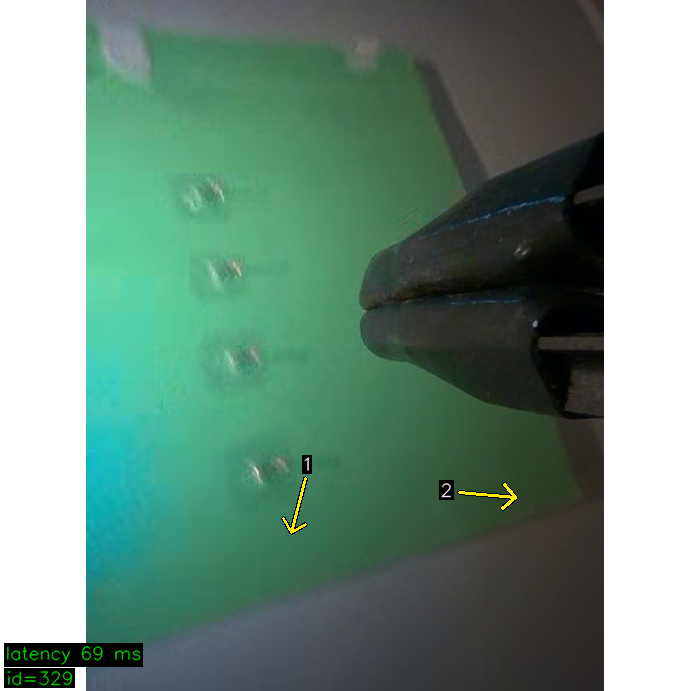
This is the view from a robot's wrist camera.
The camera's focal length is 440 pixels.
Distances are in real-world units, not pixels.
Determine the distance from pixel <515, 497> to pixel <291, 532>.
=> 0.216 m
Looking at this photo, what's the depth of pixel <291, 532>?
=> 0.346 m
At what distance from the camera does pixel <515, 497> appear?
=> 0.416 m
